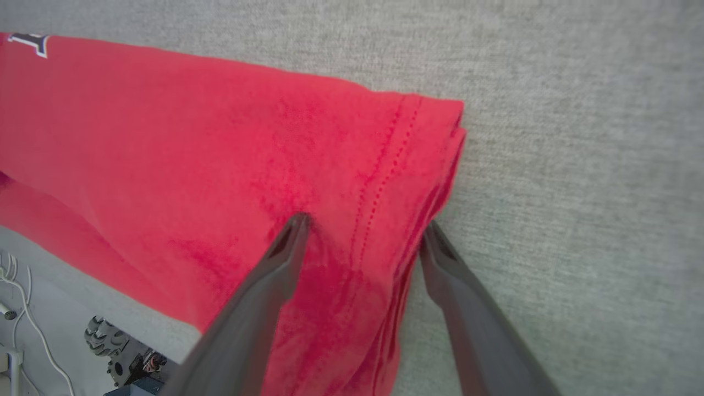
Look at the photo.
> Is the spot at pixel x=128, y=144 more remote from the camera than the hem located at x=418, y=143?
Yes.
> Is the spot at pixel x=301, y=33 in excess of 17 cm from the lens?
No.
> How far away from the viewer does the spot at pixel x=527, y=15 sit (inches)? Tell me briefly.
The spot at pixel x=527, y=15 lies at roughly 3.1 in from the camera.
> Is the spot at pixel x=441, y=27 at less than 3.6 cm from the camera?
No.
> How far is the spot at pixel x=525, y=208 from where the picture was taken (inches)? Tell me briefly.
The distance between the lens and the spot at pixel x=525, y=208 is 3.3 in.
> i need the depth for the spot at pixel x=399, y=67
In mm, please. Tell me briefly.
Seen from the camera, the spot at pixel x=399, y=67 lies at a depth of 93 mm.
